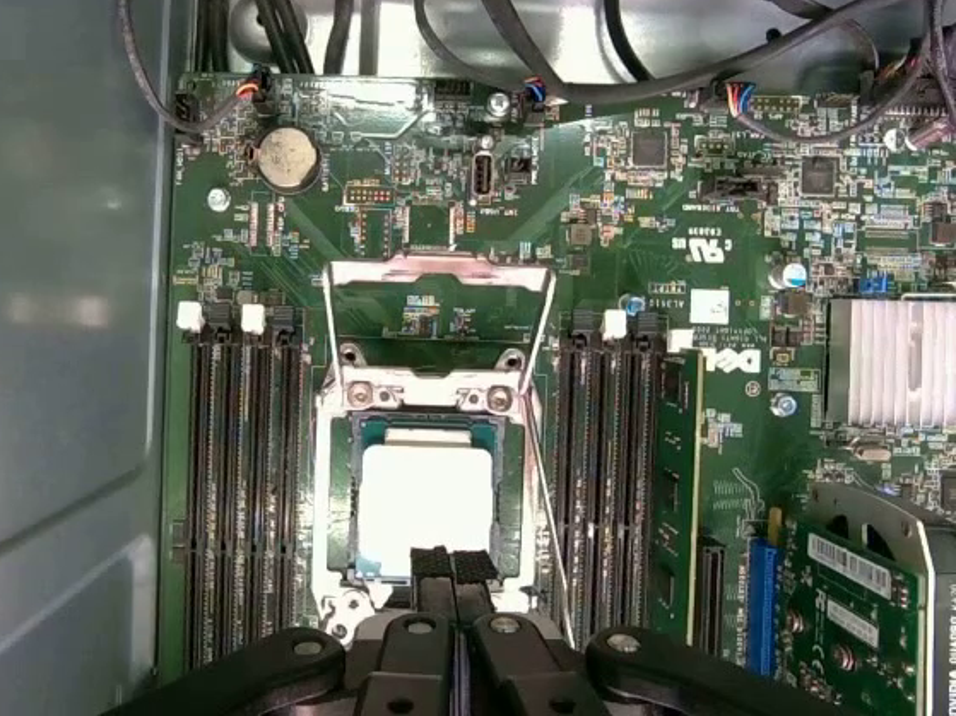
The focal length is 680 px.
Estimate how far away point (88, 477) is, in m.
0.18
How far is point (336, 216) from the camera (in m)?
0.23
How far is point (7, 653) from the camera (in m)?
0.15
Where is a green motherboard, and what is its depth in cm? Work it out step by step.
Position in the image: (657, 219)
Edges: (166, 378), (826, 378)
Span in the image = 826 - 166 = 660 px
Physical span ≈ 22.5 cm
Depth = focal length * physical span / span in the image = 680 * 22.5 / 660 = 23.2 cm
